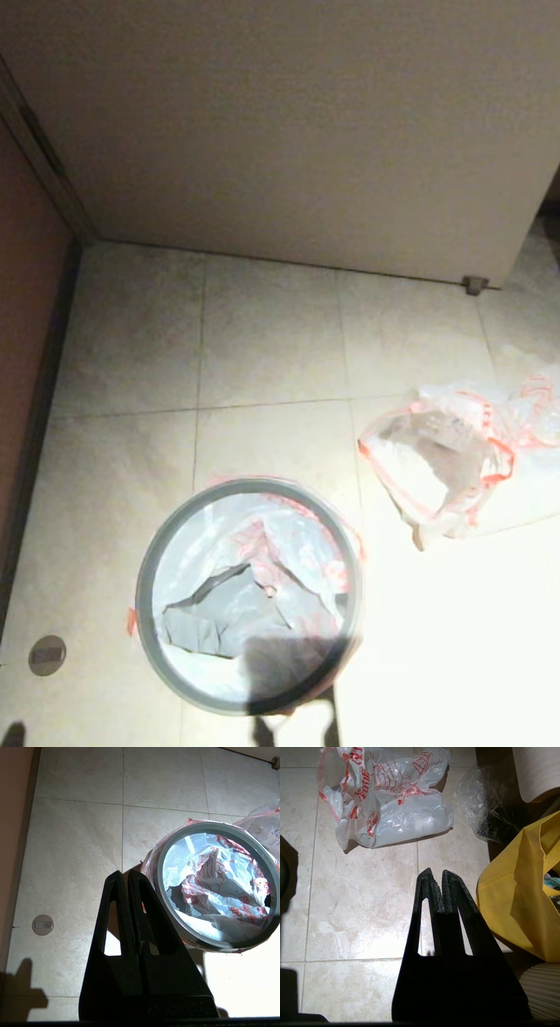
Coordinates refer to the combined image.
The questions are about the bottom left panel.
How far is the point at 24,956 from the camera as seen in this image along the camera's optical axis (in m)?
0.621

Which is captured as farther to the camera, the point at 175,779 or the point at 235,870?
the point at 175,779

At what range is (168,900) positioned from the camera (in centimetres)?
47.0

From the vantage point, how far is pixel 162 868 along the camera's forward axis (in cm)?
47.8

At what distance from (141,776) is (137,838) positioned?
27.9 centimetres

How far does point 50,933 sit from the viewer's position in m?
0.657

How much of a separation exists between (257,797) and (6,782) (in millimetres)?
914

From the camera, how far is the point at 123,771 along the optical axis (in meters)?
0.924

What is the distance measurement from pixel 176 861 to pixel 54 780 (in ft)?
1.903

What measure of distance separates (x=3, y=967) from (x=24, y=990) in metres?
0.077

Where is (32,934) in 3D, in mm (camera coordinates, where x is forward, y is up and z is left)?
(645, -126, 288)

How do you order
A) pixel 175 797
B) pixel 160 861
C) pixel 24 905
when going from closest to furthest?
pixel 160 861 < pixel 24 905 < pixel 175 797

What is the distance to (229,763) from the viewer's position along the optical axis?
3.582ft

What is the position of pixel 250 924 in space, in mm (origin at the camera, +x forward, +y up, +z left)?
(507, -70, -203)

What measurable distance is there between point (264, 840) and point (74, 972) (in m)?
0.668

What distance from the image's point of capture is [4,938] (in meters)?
0.589

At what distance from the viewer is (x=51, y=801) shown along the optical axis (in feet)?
2.629

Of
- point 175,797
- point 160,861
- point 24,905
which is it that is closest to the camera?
point 160,861

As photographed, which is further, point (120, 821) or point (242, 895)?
point (120, 821)

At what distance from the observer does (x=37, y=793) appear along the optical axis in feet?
2.642

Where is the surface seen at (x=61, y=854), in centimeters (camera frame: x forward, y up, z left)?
(74.1, 9.7, 23.9)

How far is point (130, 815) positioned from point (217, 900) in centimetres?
46.7
